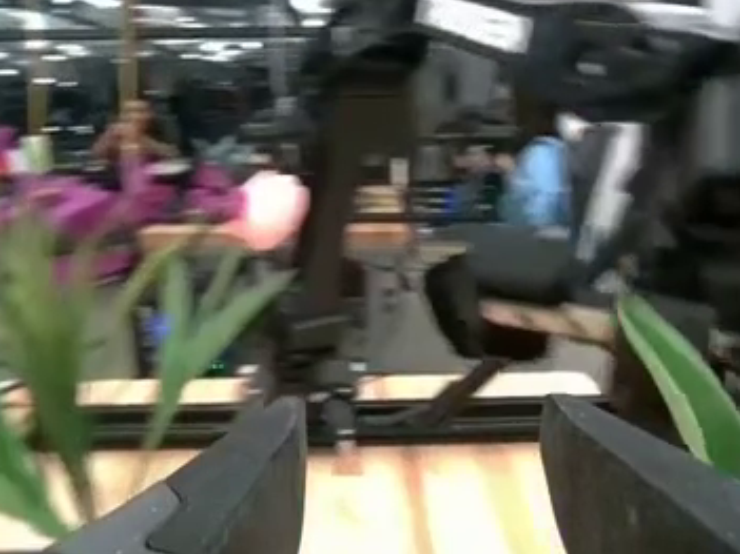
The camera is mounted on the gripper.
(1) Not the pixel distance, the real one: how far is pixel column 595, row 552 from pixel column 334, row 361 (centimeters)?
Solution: It's about 61.9 cm.
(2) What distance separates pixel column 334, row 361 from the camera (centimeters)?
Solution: About 69.9 cm from the camera.
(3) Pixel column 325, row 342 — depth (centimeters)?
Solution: It's 66.7 cm away.
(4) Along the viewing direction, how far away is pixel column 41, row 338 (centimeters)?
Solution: 34.5 cm or so.
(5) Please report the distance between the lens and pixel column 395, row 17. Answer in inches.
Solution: Depth: 18.6 in.
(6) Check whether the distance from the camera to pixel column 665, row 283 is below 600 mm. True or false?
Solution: true
